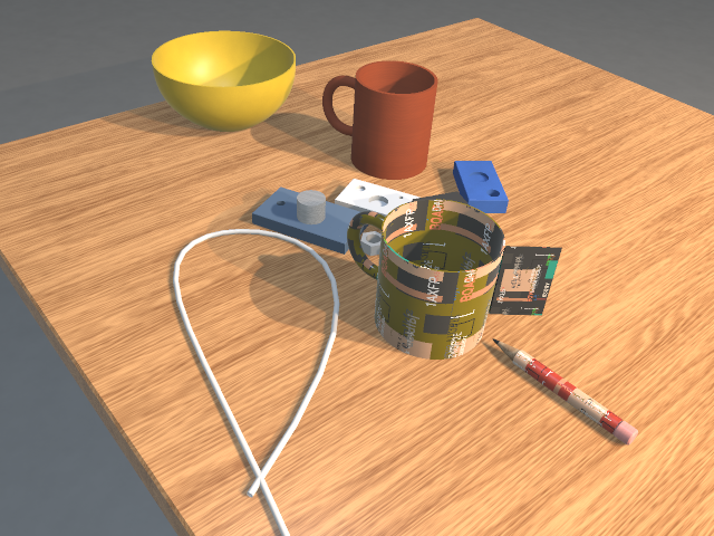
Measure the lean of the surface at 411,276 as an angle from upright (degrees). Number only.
1
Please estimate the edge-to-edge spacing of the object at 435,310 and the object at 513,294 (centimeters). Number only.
0.6
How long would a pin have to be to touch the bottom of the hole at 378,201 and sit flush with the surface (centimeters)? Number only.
0.5
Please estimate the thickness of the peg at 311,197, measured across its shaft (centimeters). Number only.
2.4
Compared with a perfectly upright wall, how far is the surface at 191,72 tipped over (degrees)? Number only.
29
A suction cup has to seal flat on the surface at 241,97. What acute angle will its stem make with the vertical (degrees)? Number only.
85
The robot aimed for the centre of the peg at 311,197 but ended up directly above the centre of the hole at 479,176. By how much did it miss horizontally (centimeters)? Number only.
17.1
